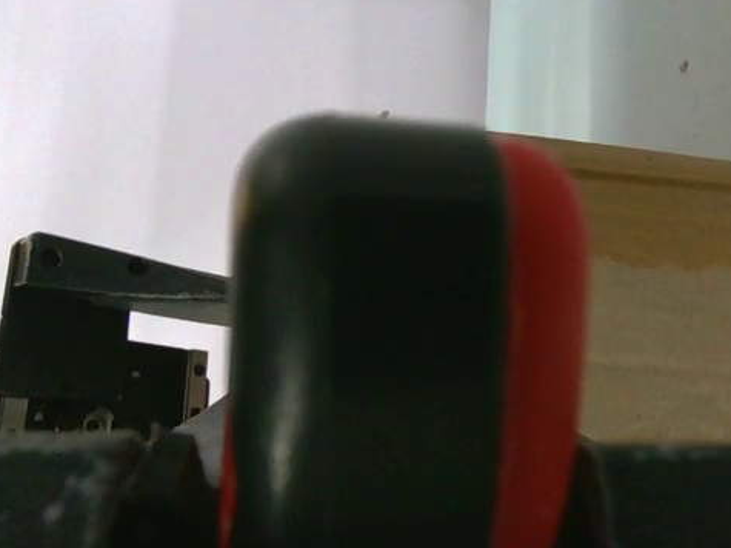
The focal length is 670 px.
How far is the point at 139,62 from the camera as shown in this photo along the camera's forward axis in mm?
912

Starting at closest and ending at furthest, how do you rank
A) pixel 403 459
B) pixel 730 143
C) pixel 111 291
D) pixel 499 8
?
pixel 403 459, pixel 111 291, pixel 730 143, pixel 499 8

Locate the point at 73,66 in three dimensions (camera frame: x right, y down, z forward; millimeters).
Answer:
(-403, -285, 903)

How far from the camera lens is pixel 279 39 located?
935 mm

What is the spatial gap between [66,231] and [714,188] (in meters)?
0.853

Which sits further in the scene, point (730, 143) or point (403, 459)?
point (730, 143)

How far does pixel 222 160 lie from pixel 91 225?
0.194 m

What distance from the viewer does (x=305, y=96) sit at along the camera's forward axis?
93.1 centimetres

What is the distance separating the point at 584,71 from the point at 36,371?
486mm

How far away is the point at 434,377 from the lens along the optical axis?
47mm

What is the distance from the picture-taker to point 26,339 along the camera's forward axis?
257 mm

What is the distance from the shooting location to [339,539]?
0.154 feet

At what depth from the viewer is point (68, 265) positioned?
0.257 metres

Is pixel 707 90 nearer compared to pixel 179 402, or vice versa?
pixel 179 402

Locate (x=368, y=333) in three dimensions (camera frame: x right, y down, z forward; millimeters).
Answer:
(0, 4, 46)

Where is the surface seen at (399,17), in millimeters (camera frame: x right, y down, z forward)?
(49, -377, 955)

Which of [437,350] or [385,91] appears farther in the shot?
[385,91]

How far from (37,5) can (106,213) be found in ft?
1.015

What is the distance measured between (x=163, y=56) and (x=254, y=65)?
126 millimetres

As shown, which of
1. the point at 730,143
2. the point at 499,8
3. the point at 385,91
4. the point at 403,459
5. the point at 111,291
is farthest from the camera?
the point at 385,91

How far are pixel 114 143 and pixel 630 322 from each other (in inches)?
33.43

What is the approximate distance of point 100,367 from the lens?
27.1 centimetres

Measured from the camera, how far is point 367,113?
3.072 feet
